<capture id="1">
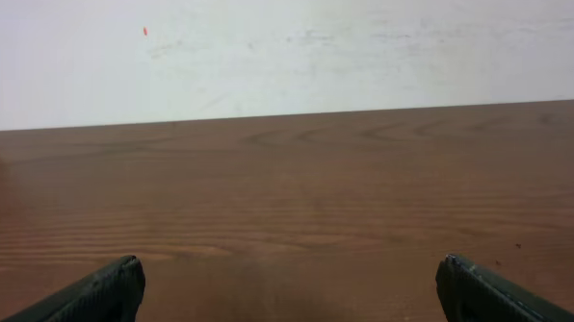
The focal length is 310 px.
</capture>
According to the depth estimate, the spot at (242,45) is 53.7 centimetres from the camera.
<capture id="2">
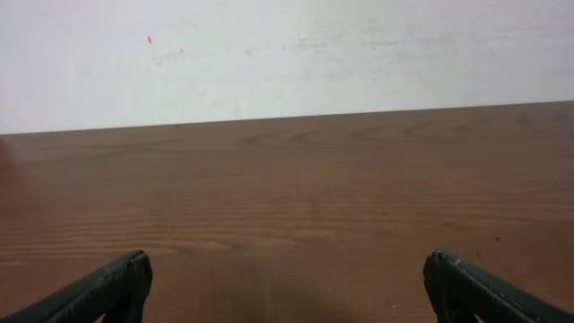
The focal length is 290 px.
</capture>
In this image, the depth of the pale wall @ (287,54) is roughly 54.2 centimetres.
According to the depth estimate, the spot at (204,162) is 47.3 centimetres from the camera.
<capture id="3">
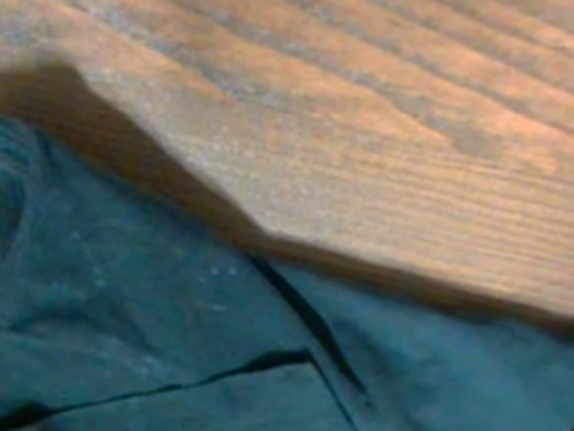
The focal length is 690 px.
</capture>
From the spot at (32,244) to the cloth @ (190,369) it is 6.5 centimetres.
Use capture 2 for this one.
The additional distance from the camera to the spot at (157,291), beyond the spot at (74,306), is 21.2 centimetres.
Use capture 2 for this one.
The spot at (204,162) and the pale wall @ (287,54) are 25.0 centimetres apart.
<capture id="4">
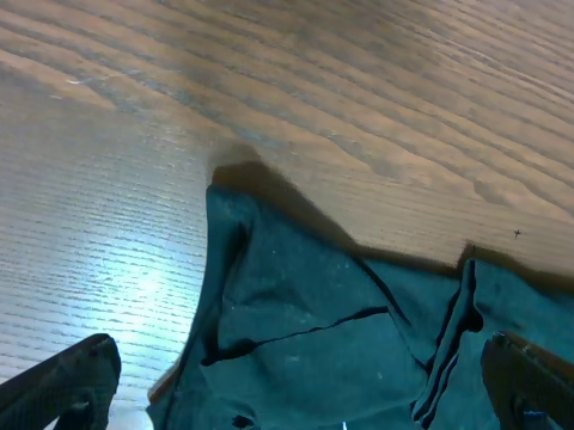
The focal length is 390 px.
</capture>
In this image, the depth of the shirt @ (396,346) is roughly 25.8 centimetres.
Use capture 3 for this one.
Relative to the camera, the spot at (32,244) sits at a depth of 20.5 centimetres.
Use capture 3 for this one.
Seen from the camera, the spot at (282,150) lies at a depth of 24.8 centimetres.
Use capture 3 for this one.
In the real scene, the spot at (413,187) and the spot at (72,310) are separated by 12.8 centimetres, point to point.
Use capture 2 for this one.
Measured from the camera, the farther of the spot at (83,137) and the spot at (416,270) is the spot at (83,137).
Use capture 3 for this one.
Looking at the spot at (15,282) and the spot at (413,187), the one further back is the spot at (413,187).
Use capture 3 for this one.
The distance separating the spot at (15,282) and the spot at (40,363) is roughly 2.7 centimetres.
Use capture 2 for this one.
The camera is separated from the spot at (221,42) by 52.4 centimetres.
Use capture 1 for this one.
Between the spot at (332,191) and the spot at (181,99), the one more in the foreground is the spot at (332,191).
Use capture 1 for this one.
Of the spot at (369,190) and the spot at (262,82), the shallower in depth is the spot at (369,190).
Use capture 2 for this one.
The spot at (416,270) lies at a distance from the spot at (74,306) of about 29.0 centimetres.
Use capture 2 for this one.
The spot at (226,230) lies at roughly 33.8 centimetres from the camera.
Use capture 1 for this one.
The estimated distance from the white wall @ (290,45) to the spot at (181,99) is 22.3 centimetres.
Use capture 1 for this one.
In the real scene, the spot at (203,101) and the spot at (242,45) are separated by 12.8 centimetres, point to point.
